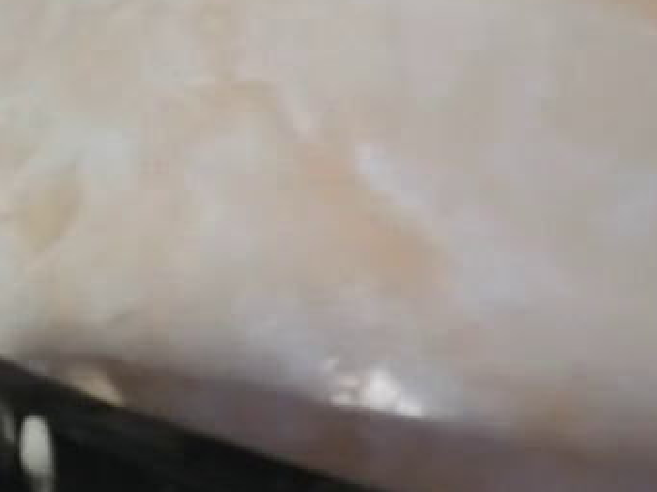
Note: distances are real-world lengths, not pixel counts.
Q1. The spot at 165,378 is how far from the spot at 192,10? No need to be exact.
A1. 0.06m.

Q2. Depth to the spot at 165,378, please. No need to be exact.
A2. 0.16m.

Q3. What's the camera depth reading for the spot at 249,291? No need to be exact.
A3. 0.15m.

Q4. Give me the depth of the spot at 351,407. No need to be exact.
A4. 0.14m.

